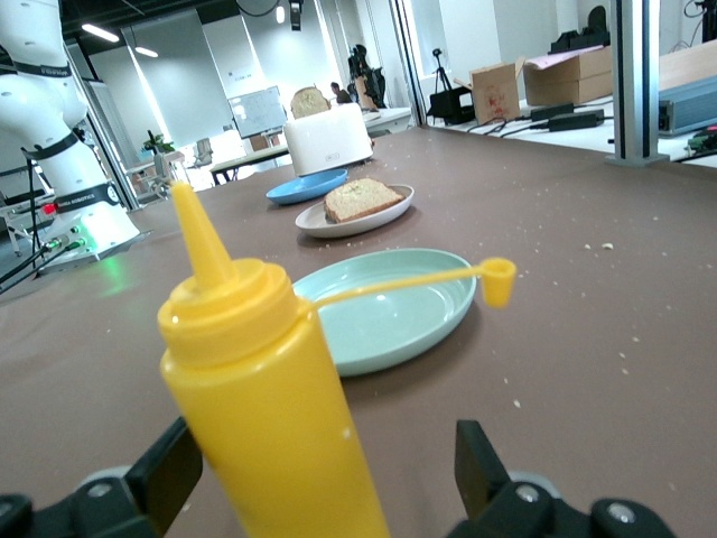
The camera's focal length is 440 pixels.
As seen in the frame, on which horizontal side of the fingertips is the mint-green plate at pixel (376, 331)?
Right
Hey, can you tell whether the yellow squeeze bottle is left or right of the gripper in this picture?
Left
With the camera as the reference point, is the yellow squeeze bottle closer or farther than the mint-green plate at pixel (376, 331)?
Closer
